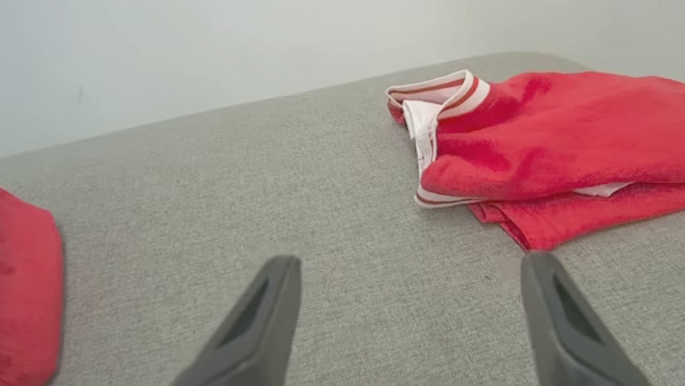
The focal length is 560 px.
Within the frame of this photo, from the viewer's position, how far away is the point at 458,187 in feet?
0.882

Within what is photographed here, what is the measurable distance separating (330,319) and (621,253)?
142mm

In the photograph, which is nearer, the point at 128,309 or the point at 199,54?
the point at 128,309

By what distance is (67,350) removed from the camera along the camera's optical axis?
259mm

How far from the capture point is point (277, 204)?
33.1 centimetres

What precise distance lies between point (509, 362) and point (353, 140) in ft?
0.704

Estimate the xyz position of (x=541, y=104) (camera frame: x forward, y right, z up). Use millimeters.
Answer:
(344, 126, 57)

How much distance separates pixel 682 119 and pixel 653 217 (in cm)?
6.8

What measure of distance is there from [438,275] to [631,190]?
11.4 cm

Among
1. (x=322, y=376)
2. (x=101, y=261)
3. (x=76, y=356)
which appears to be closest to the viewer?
(x=322, y=376)

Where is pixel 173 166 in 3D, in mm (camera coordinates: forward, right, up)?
(401, -113, 17)

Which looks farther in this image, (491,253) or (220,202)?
(220,202)

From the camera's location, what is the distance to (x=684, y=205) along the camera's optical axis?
0.865 feet

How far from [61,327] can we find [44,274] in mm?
35

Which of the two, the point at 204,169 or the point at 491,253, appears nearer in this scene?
the point at 491,253

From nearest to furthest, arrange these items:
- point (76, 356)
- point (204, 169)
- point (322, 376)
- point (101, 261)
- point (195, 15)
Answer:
point (322, 376), point (76, 356), point (101, 261), point (204, 169), point (195, 15)

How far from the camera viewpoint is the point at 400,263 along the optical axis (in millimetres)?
269

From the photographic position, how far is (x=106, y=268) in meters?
0.306

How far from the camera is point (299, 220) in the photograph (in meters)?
0.312

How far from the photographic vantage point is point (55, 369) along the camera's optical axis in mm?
251

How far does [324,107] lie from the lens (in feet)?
1.515

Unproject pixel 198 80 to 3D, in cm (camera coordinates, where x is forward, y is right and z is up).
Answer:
(67.6, -15.9, 12.5)
